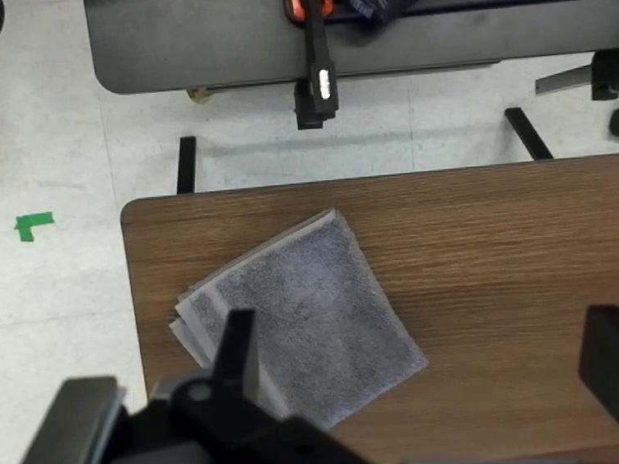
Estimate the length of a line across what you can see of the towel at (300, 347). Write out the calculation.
Real size: about 17.3 cm
Edge pixels: (246, 254), (342, 419)
Apparent size = sqrt((342 - 246)^2 + (419 - 254)^2) = 191 px
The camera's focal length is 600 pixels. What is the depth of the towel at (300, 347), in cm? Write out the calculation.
Distance = focal length * real size / apparent size = 600 * 17.3 / 191 = 54.3 cm
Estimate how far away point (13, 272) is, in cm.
121.4
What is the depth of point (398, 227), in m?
0.54
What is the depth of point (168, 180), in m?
1.19
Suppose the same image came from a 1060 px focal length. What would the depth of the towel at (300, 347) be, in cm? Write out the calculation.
Distance = focal length * real size / apparent size = 1060 * 17.3 / 191 = 96.0 cm
